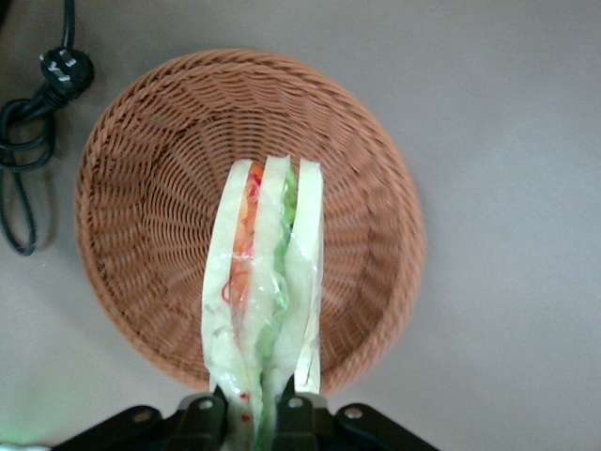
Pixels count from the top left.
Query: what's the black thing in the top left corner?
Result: a power cord with a plug
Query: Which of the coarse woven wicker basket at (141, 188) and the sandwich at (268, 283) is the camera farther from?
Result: coarse woven wicker basket
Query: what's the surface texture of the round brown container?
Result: It has a woven wicker texture.
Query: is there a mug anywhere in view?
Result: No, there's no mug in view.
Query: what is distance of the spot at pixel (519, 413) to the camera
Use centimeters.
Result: 33.4
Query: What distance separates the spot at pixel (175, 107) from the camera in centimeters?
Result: 29.5
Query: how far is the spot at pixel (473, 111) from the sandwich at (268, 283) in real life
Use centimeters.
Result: 23.7
